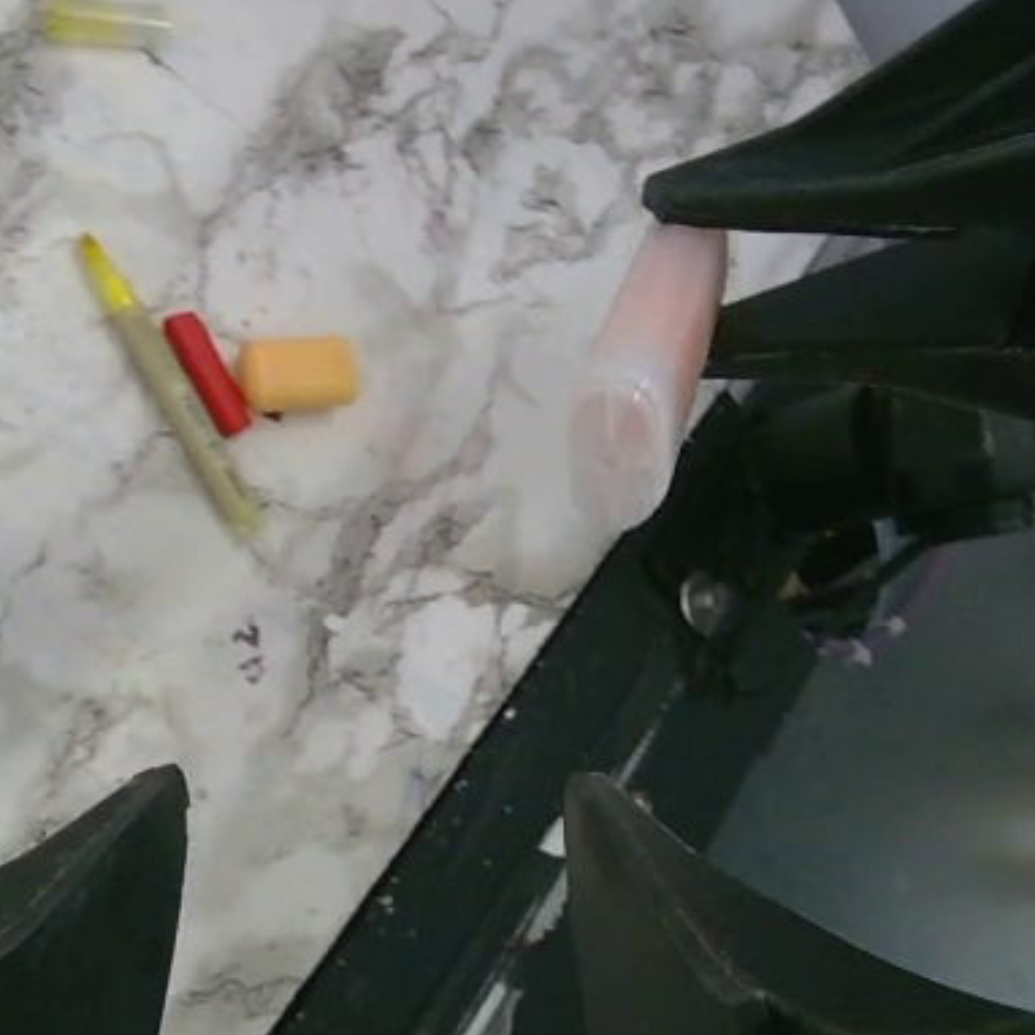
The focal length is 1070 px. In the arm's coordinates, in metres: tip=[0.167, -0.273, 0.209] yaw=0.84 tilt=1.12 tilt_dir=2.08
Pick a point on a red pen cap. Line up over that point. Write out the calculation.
Red pen cap: pixel (188, 337)
Spot straight below the gripper: (28, 806)
Offset right in the image: about 0.038 m
Offset up in the image: about 0.149 m
Image right, in the arm's axes = (cos(yaw), sin(yaw)) = (cos(0.84), sin(0.84)) = (0.667, 0.745)
Image up, in the arm's axes = (-sin(yaw), cos(yaw)) = (-0.745, 0.667)
Move = offset right * image right + offset up * image up = 0.038 * (0.667, 0.745) + 0.149 * (-0.745, 0.667) = (-0.086, 0.128) m
New position = tip + move = (0.167, -0.273) + (-0.086, 0.128) = (0.081, -0.145) m
Length of the move = sqrt((-0.086)^2 + 0.128^2) = 0.154 m
Already lined up (within 0.02 m)? 0.154 >= 0.02, so no
